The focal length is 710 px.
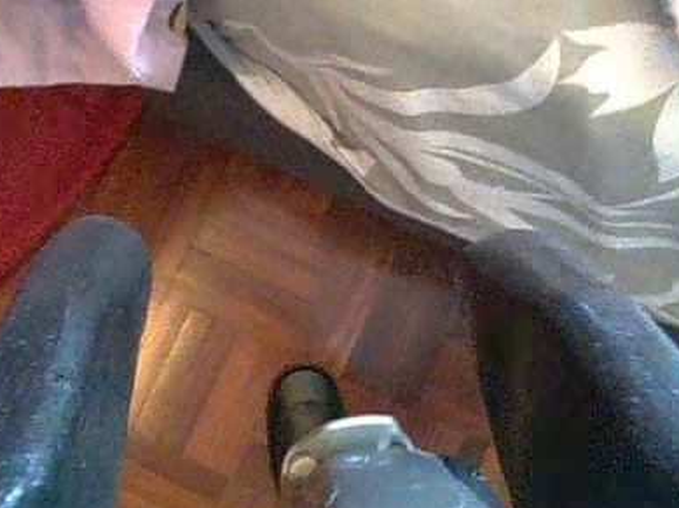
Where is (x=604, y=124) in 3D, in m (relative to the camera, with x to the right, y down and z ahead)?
(0.099, -0.049, 0.277)

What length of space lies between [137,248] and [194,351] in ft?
1.837

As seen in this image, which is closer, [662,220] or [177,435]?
[662,220]

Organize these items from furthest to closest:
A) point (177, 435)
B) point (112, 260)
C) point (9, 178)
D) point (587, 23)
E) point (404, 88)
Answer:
point (177, 435), point (9, 178), point (404, 88), point (587, 23), point (112, 260)

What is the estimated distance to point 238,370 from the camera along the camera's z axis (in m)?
0.638

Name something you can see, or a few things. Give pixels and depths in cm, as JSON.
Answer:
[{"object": "wooden parquet floor", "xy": [219, 344], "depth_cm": 63.7}]

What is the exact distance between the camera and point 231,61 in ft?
1.186

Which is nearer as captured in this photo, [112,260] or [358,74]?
[112,260]

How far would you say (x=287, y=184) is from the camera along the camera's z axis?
64.6 cm

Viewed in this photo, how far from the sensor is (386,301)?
2.150 feet

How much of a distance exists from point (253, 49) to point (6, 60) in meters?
0.114

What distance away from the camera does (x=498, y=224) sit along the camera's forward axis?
15.13 inches

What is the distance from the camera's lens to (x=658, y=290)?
16.18 inches

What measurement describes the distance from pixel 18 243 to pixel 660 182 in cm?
47.0

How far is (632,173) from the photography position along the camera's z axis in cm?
29.6

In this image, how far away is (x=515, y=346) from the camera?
0.288ft

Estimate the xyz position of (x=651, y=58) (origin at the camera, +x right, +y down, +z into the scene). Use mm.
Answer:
(106, -67, 252)

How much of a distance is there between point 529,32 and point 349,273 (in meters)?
0.412
